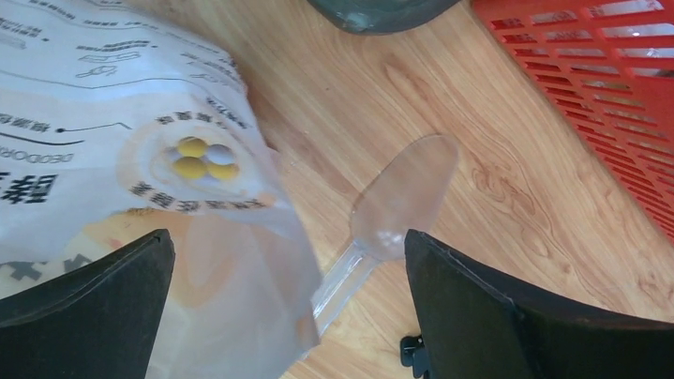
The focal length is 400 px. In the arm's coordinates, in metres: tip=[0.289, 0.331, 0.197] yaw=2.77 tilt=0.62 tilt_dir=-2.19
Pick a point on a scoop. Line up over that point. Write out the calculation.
Scoop: at (397, 206)
Where the gripper would land: (247, 151)
Offset right in the image ≈ 0.130 m
Offset up in the image ≈ -0.055 m
Image right, in the arm's axes = (cos(yaw), sin(yaw)) = (cos(2.77), sin(2.77)) = (-0.932, 0.363)
Image up, in the arm's axes = (-sin(yaw), cos(yaw)) = (-0.363, -0.932)
Move = offset right · image right + offset up · image up = 0.130 · (-0.932, 0.363) + (-0.055) · (-0.363, -0.932) = (-0.101, 0.098) m
New position = tip + move = (0.289, 0.331) + (-0.101, 0.098) = (0.188, 0.429) m
Distance to move = √((-0.101)² + 0.098²) = 0.141 m
Lined up before moving (within 0.02 m)? 0.141 ≥ 0.02, so no
